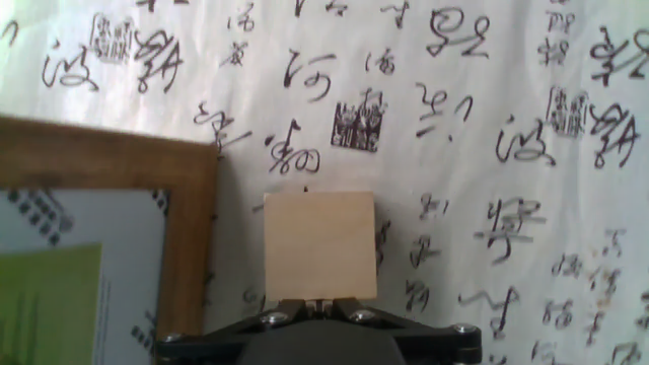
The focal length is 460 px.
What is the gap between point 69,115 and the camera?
0.286 m

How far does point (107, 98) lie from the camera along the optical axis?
285mm

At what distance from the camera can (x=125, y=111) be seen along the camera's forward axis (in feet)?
0.934

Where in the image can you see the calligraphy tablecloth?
(487,121)

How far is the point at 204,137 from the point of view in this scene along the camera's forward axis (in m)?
0.284

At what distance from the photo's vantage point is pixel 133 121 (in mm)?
285

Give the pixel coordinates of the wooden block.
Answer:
(319, 243)
